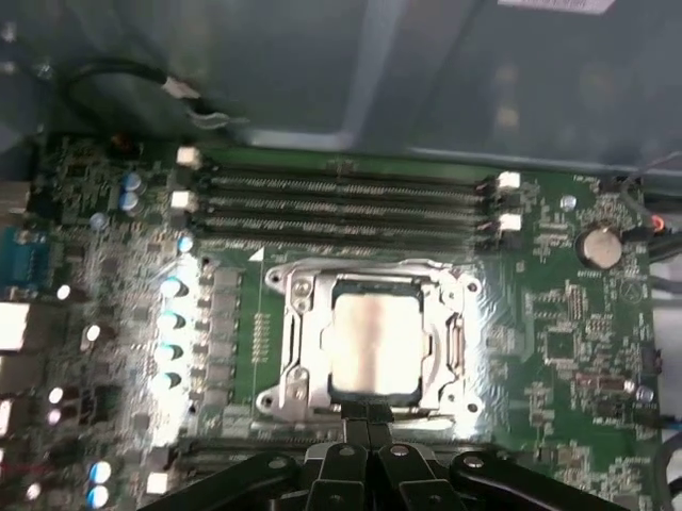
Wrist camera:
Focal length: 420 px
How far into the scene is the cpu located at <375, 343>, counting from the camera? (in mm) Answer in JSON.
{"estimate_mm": 191}

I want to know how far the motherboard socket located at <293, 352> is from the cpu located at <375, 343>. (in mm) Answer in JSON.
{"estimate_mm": 37}

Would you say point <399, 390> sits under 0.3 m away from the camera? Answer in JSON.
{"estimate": true}

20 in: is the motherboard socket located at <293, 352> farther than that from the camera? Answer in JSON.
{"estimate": false}

